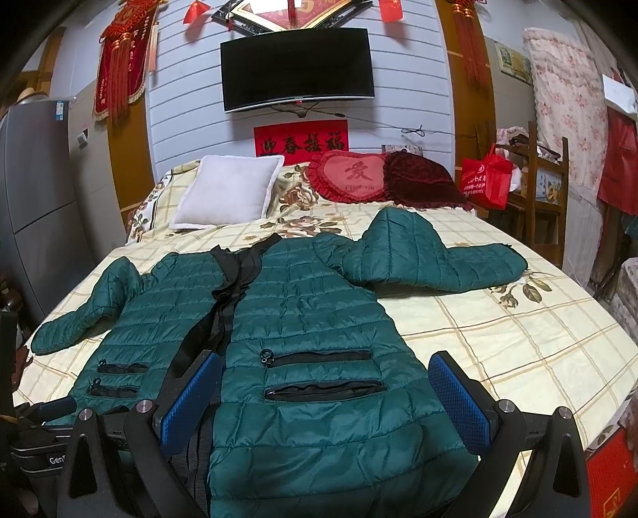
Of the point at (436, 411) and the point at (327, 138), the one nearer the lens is the point at (436, 411).
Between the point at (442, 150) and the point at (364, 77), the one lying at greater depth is the point at (442, 150).
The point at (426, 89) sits 95.4 centimeters from the camera.
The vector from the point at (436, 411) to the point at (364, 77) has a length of 128.8 centimeters.
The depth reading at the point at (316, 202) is 111.6 centimeters.
